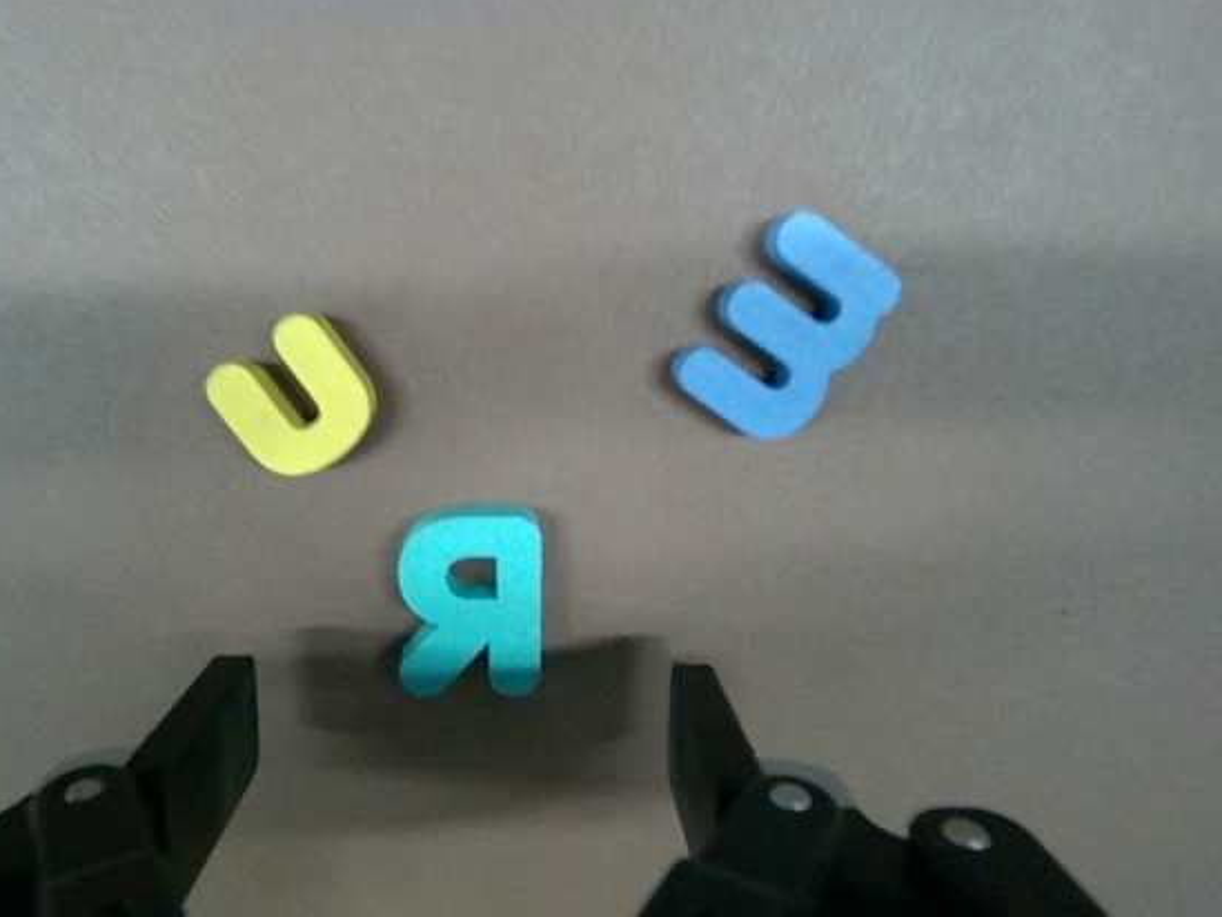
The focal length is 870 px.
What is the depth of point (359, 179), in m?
0.148
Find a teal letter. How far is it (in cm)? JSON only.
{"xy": [470, 602], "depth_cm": 15.4}
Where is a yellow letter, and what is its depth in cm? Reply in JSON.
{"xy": [321, 435], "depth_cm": 14.8}
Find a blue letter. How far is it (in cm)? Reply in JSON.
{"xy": [789, 323], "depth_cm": 14.6}
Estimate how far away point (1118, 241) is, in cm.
15.1
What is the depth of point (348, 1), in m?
0.143
